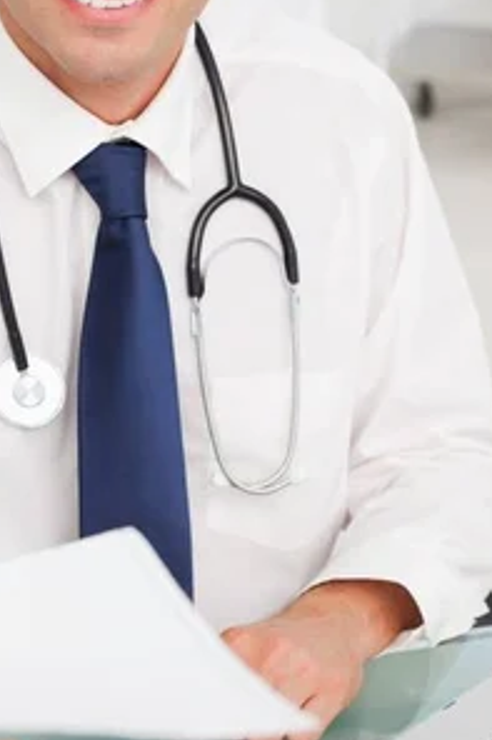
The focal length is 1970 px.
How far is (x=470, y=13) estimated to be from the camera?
4.58m

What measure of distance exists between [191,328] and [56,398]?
11 cm

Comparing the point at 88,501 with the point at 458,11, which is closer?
the point at 88,501

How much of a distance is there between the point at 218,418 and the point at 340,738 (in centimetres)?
32

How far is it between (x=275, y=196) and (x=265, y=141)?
0.14 ft

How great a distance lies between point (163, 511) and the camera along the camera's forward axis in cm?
129

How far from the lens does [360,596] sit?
1.28 m

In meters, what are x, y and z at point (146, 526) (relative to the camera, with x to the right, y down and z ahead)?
(-0.06, 0.10, 1.28)

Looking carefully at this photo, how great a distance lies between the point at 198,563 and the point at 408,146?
1.15ft

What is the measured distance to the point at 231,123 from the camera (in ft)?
4.53

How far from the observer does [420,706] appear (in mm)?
1145

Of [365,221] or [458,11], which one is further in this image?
[458,11]

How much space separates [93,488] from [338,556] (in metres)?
0.18

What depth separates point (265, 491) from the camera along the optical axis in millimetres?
1371

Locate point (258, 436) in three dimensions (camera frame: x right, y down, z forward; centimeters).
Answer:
(1, 5, 138)

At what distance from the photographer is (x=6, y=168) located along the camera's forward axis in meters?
1.32

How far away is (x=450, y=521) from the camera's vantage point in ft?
4.44

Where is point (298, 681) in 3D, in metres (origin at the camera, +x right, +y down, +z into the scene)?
(0.03, 0.18, 1.13)

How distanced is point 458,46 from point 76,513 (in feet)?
10.2

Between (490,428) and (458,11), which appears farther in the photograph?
(458,11)

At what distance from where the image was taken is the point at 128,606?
690 mm
